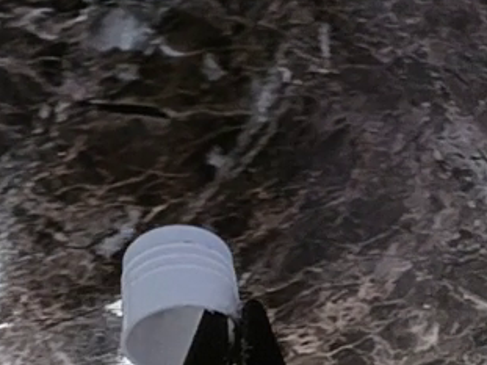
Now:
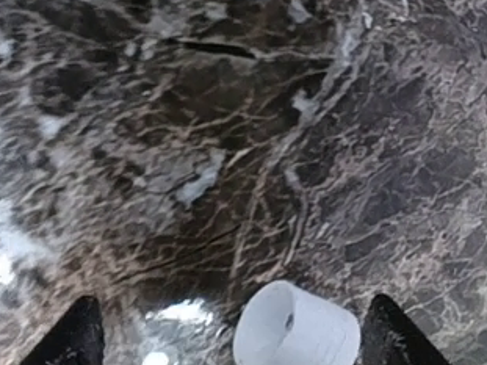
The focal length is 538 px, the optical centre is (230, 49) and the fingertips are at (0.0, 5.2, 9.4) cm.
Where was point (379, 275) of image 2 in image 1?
[304, 319]
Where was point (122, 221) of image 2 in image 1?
[46, 273]
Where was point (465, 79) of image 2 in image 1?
[392, 127]
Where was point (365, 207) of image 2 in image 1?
[287, 257]
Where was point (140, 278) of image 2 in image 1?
[66, 324]
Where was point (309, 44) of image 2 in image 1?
[223, 102]
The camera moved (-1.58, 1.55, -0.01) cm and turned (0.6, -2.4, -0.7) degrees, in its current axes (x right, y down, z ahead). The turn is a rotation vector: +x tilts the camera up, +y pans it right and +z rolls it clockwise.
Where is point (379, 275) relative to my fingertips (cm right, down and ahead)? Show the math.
In image 1: (304, 319)
Lens distortion: too large to triangulate
Depth ≈ 13.7 cm
Right of the camera ≈ 4.2 cm
Down from the camera ≈ 6.3 cm
Offset = (right, down, depth) - fingertips = (4.2, 6.3, 13.7) - (0.0, 5.2, 9.4) = (4.2, 1.1, 4.3) cm
Between the fingers? no
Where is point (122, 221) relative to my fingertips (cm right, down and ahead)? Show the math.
In image 1: (46, 273)
Lens distortion: too large to triangulate
Depth ≈ 12.2 cm
Right of the camera ≈ -2.6 cm
Down from the camera ≈ 4.1 cm
Offset = (right, down, depth) - fingertips = (-2.6, 4.1, 12.2) - (0.0, 5.2, 9.4) = (-2.6, -1.1, 2.8) cm
Between the fingers? no
